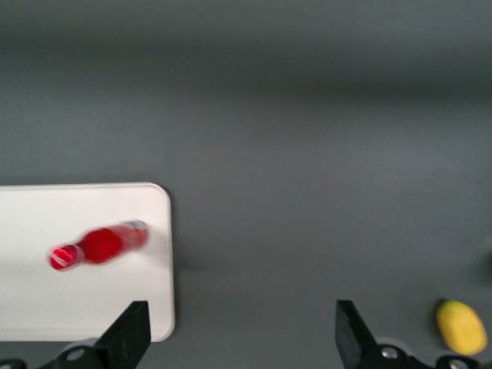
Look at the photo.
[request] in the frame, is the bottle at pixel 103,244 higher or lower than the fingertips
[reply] In the frame, the bottle at pixel 103,244 appears higher than the fingertips.
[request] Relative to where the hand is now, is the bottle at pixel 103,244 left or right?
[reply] Should be left.
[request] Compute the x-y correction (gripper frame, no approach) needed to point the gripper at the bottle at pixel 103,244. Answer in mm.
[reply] Move 181 mm left and 33 mm down.
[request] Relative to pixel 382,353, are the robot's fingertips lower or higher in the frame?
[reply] In the frame, the robot's fingertips appear higher than pixel 382,353.
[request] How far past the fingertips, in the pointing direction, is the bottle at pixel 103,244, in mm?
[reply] 224 mm more.
